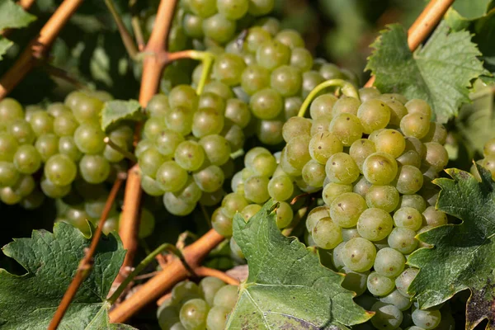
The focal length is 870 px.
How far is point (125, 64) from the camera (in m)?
0.463
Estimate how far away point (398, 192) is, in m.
0.317
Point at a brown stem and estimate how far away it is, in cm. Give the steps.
Position in the image: (166, 277)
Endpoints: (111, 322), (219, 234)
Apparent size = sqrt((219 - 111)^2 + (322 - 234)^2) = 139 px
Actual size ≈ 5.8 cm
Depth = focal length * actual size / apparent size = 870 * 5.8 / 139 = 36.3 cm
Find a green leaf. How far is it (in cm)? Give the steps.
Position in the image: (427, 68)
Endpoints: (370, 56), (487, 73)
Apparent size = sqrt((487 - 370)^2 + (73 - 56)^2) = 118 px
Actual size ≈ 5.2 cm
Depth = focal length * actual size / apparent size = 870 * 5.2 / 118 = 38.3 cm
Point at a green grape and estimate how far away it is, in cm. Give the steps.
Position in the image: (347, 209)
Endpoints: (335, 223), (360, 195)
Apparent size = sqrt((360 - 335)^2 + (223 - 195)^2) = 38 px
Actual size ≈ 1.3 cm
Depth = focal length * actual size / apparent size = 870 * 1.3 / 38 = 29.8 cm
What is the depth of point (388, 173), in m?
0.312
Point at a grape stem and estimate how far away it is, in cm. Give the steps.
Position in the image: (327, 84)
Endpoints: (297, 114), (352, 84)
Apparent size = sqrt((352 - 297)^2 + (114 - 84)^2) = 63 px
Actual size ≈ 2.6 cm
Depth = focal length * actual size / apparent size = 870 * 2.6 / 63 = 35.9 cm
